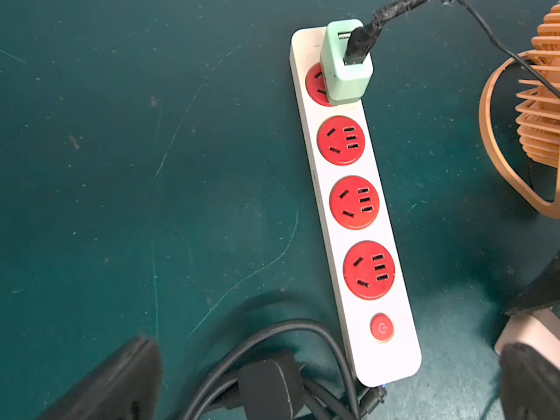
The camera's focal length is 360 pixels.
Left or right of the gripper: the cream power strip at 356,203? Right
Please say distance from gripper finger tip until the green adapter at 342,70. Around 6.7 inches
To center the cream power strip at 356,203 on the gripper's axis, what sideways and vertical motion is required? 0.7 inches right, then 2.0 inches down
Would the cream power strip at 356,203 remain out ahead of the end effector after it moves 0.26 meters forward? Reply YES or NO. NO
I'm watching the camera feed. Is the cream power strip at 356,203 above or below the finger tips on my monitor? Above
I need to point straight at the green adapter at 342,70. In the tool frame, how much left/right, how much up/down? 0.3 inches right, then 1.3 inches up
